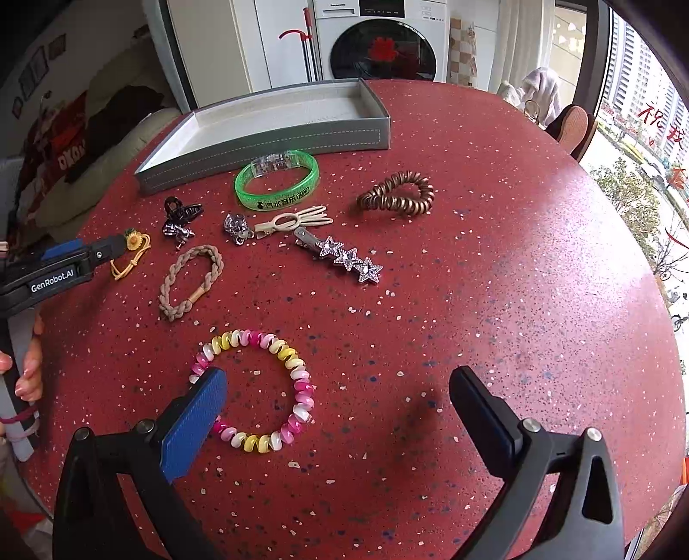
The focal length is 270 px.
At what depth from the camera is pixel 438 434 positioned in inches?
4.28

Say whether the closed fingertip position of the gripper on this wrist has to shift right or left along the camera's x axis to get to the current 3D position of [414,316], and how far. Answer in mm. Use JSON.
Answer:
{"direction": "right", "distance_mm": 42}

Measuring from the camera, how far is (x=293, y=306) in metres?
0.153

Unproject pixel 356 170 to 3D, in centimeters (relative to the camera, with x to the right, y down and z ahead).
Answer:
(1.7, -11.1, 22.0)

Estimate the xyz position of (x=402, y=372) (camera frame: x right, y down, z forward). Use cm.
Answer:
(3.3, 3.9, 12.7)

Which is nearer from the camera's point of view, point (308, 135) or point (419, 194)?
point (419, 194)

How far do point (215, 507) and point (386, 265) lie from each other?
0.174 metres

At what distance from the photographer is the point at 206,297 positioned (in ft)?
0.531

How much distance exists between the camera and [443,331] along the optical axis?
0.137 meters

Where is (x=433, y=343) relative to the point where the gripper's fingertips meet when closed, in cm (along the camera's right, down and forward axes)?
(5.0, -1.0, 0.5)

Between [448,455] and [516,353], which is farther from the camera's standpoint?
[516,353]

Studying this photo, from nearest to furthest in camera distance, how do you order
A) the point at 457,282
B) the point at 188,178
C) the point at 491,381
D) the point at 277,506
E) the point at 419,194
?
the point at 277,506
the point at 491,381
the point at 457,282
the point at 419,194
the point at 188,178

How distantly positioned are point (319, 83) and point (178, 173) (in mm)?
265

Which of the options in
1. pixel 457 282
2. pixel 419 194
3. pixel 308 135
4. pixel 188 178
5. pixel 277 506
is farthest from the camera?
pixel 188 178

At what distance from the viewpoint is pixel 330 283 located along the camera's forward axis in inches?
6.25

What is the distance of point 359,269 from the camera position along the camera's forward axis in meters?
0.156

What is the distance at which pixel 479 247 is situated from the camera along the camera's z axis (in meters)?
0.165

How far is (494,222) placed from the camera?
0.582 feet

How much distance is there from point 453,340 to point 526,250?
103 mm

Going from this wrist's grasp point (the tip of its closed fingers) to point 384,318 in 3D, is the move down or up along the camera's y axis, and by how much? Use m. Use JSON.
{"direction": "up", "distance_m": 0.023}

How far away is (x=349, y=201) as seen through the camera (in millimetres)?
197

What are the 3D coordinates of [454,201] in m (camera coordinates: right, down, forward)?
(0.095, -0.075, 0.191)

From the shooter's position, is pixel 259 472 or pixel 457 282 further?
pixel 457 282

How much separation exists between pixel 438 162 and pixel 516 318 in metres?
0.169

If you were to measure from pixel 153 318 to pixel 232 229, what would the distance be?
8.9 cm

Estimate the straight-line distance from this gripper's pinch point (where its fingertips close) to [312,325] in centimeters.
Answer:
2.9

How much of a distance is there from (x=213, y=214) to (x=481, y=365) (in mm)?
230
